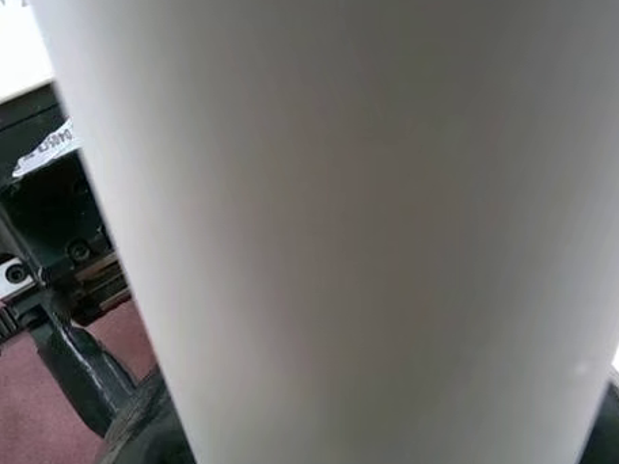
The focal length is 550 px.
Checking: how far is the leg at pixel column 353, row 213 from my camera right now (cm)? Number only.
4.5
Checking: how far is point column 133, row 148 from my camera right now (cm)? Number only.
4.9
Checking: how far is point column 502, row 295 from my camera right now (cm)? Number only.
4.9
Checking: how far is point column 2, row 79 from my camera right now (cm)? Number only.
9.8
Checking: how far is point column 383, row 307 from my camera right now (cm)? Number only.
5.0
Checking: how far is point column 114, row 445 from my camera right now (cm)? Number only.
6.6
